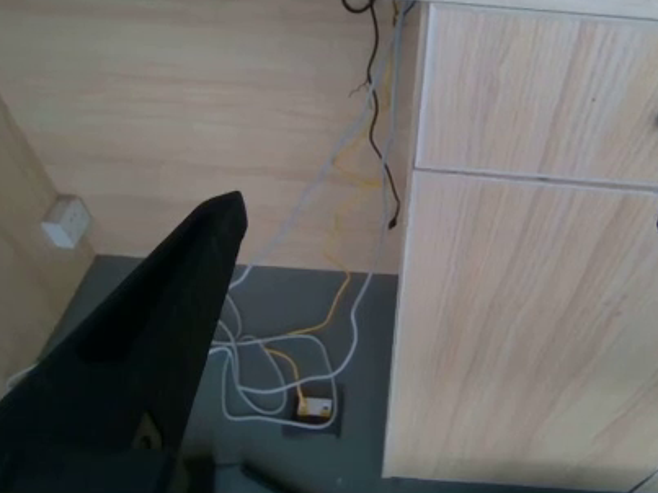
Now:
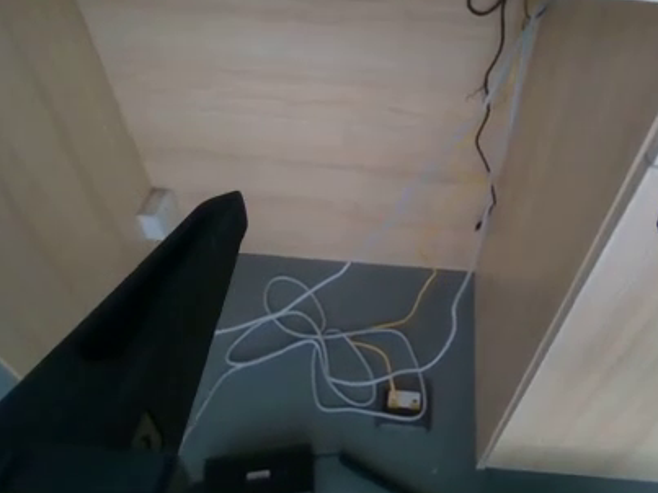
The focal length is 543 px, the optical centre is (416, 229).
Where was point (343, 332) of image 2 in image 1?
[258, 338]
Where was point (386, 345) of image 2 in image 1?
[294, 351]
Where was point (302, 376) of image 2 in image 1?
[213, 384]
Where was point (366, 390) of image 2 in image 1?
[276, 398]
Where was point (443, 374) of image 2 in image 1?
[353, 380]
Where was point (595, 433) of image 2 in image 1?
[480, 440]
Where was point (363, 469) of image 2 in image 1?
[265, 478]
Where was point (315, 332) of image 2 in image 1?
[229, 339]
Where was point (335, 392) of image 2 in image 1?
[244, 400]
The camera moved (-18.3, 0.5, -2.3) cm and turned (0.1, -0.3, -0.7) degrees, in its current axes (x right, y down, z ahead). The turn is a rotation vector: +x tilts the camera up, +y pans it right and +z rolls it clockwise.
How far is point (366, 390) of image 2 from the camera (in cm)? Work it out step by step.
In image 1: (276, 398)
Lens distortion: small
With the camera's turn undone = (276, 398) rotated by (-0.1, 0.3, 0.7) degrees = (277, 397)
Shift in x = 277 − 366 = -89 px
Pixels from centre = 277 − 416 = -139 px
Depth = (focal length × move right − pixels from centre × move ahead) / shift = (543 × (-18.3) − (-139) × (-2.3)) / (-89) = (-9936.9 − 319.7) / (-89) = -10256.6 / (-89) = 115.2 cm
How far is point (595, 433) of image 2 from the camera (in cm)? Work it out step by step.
In image 1: (480, 440)
Lens distortion: small
With the camera's turn undone = (480, 440) rotated by (-0.1, 0.3, 0.7) degrees = (480, 442)
Shift in x = 480 − 595 = -115 px
Pixels from centre = 480 − 416 = 64 px
Depth = (focal length × move right − pixels from centre × move ahead) / shift = (543 × (-18.3) − 64 × (-2.3)) / (-115) = (-9936.9 − (-147.2)) / (-115) = -9789.7 / (-115) = 85.1 cm
